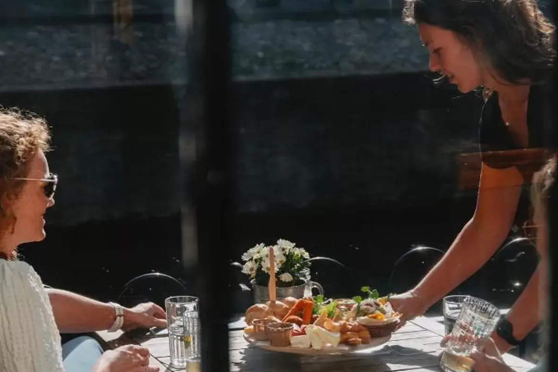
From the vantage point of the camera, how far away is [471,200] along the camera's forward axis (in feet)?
11.0

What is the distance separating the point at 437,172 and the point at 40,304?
12.7 meters

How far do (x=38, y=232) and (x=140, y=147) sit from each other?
1090 centimetres

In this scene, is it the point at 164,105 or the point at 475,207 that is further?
the point at 164,105

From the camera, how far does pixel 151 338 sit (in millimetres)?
3089

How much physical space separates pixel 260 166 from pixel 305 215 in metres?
0.82

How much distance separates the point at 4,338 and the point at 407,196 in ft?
40.7

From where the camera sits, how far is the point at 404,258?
426 cm

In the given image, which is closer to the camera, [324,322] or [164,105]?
[324,322]

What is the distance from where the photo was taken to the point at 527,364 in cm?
242

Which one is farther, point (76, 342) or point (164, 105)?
point (164, 105)

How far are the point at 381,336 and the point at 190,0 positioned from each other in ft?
6.71

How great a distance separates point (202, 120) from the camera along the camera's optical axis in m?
0.85

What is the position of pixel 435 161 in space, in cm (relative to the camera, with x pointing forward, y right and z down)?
(1553, 215, -33)

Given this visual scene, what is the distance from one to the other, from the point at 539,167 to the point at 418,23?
3.16 feet

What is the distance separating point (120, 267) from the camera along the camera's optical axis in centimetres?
1116

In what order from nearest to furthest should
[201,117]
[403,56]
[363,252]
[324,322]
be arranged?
[201,117]
[324,322]
[363,252]
[403,56]

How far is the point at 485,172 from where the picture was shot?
2.66 metres

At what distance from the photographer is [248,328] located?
284 cm

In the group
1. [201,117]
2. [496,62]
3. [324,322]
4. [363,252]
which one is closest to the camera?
[201,117]

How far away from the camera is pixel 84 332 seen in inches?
130

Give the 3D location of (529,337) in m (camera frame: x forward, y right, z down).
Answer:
(2.33, 0.51, 0.31)

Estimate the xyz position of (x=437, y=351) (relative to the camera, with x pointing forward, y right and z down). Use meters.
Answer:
(2.87, 0.40, 0.42)
